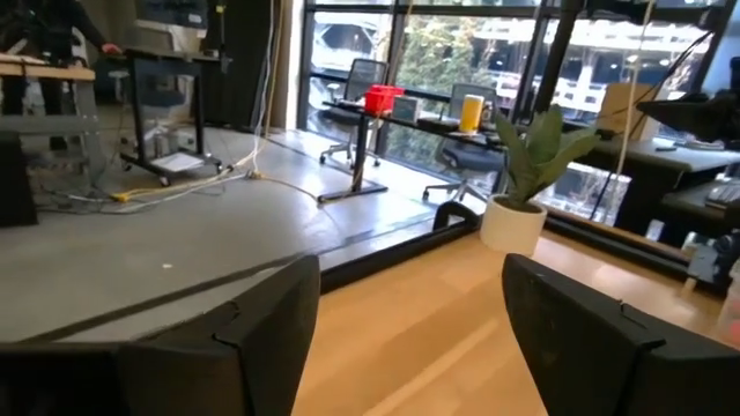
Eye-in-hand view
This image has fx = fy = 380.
How far would I have to move to get from the surface at (x=385, y=58) to the surface at (x=306, y=292) in a straight line, in meters?

Going straight from the surface at (x=385, y=58) to the surface at (x=306, y=292) covers 4.27 m.

How far would I have to move to get from the surface at (x=364, y=126) to the surface at (x=58, y=86) in a straight line, in meters?

Going straight from the surface at (x=364, y=126) to the surface at (x=58, y=86) covers 1.99 m.

How far would I have to move to get from the surface at (x=214, y=208) to the surface at (x=370, y=230) in a straight line, in meters?

Going straight from the surface at (x=214, y=208) to the surface at (x=370, y=230) covers 1.09 m.

Say how much deeper the surface at (x=385, y=58) sits than the surface at (x=214, y=208). Measure in meters.

The depth of the surface at (x=385, y=58) exceeds that of the surface at (x=214, y=208) by 1.45 m.

